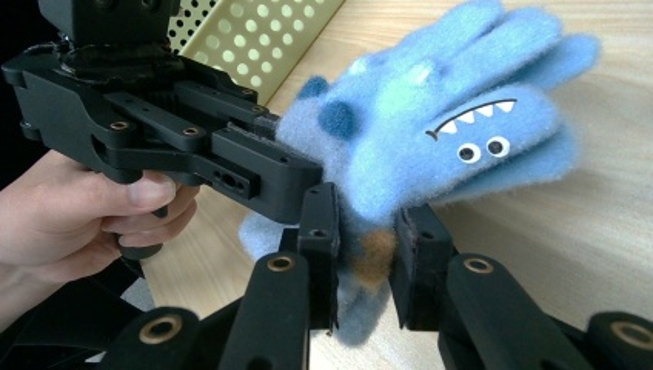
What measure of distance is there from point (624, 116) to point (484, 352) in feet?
0.44

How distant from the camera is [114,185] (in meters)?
0.13

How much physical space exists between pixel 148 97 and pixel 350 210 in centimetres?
11.7

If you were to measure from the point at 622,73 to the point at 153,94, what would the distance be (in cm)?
20.2

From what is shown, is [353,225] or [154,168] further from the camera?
[154,168]

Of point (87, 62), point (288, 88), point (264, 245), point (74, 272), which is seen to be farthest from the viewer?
point (288, 88)

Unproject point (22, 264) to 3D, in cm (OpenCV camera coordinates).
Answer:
(-15.0, 3.9, 16.4)

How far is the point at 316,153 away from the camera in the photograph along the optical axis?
0.376ft

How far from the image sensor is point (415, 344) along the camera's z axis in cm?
13.8

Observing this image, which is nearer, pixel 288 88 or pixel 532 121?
pixel 532 121

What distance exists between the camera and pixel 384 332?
0.15m

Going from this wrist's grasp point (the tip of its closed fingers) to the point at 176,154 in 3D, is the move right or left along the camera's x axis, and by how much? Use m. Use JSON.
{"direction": "left", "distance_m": 0.061}

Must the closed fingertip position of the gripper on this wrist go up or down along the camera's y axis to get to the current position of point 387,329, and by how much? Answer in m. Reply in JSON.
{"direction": "down", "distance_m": 0.058}

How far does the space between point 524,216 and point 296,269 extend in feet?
0.37

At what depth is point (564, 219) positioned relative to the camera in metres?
0.13

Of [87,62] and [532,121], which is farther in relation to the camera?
[87,62]

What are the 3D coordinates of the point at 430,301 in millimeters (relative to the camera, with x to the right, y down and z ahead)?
(22, 25, 71)

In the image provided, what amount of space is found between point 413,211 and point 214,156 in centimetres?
7.5

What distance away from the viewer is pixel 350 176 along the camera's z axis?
92 mm

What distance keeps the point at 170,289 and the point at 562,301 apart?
10.34 inches

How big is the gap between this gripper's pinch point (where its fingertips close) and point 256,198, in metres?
0.03

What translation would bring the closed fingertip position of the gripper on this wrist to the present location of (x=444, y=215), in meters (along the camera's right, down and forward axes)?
(0.047, 0.008, 0.045)

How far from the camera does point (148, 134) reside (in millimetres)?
119

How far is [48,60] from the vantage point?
13.7 cm

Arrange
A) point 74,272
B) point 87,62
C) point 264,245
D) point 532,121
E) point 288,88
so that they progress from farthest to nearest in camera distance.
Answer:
point 288,88 > point 74,272 > point 87,62 > point 264,245 > point 532,121

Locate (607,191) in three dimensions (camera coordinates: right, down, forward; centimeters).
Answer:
(10.4, 0.3, 12.3)

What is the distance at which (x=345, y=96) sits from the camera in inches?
4.24
